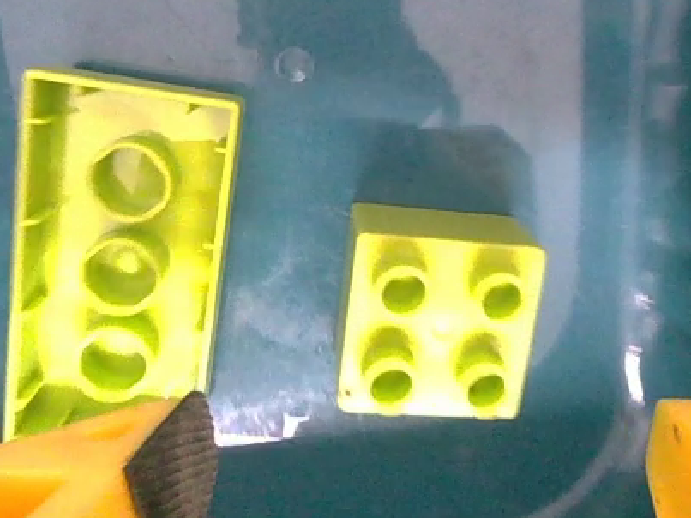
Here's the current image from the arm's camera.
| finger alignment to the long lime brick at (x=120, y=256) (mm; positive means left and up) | [50, 14] |
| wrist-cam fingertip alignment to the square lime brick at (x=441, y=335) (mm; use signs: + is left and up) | [-3, 3] |
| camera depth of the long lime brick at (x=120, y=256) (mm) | 109 |
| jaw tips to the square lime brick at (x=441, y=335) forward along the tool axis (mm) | 19 |
